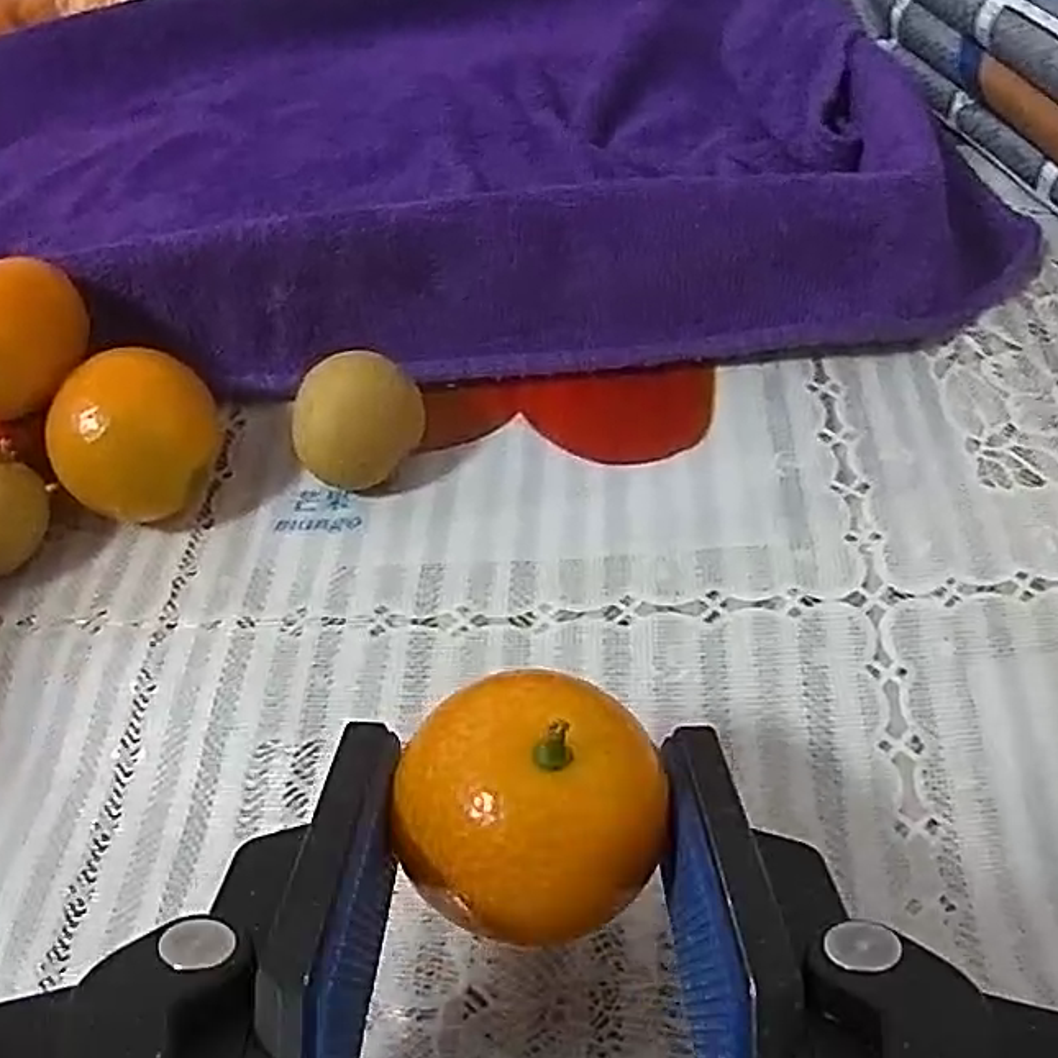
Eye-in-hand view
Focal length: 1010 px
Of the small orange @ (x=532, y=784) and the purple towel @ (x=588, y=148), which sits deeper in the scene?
purple towel

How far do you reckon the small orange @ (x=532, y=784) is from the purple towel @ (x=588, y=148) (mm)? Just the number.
195

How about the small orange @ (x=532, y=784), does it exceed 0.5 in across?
yes

